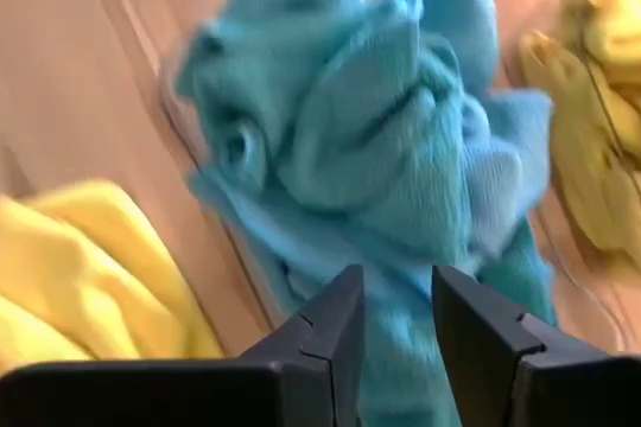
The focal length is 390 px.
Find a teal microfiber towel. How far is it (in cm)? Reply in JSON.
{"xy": [376, 170], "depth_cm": 17.4}
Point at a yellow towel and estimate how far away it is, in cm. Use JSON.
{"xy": [87, 298], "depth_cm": 22.8}
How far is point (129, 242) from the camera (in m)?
0.255
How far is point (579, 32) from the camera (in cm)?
24.3
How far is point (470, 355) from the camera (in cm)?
7.7
